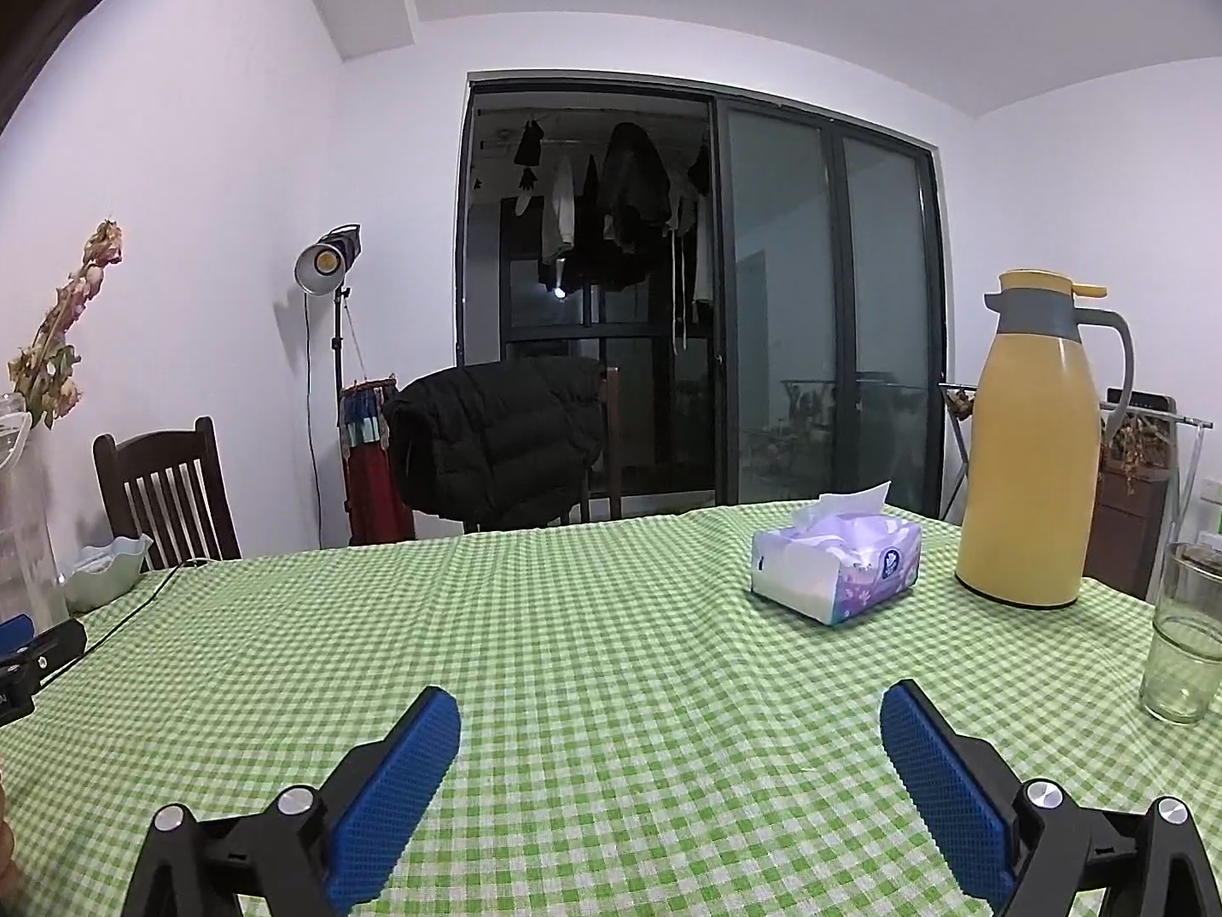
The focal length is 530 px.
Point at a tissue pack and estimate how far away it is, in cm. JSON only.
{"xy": [834, 566], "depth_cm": 37.9}
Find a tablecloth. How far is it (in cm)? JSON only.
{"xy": [642, 656], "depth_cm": 36.4}
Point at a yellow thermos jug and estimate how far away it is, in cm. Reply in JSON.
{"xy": [1038, 451], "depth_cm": 37.3}
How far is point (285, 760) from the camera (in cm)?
22.6
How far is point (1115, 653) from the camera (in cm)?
30.2
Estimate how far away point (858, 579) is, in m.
0.387
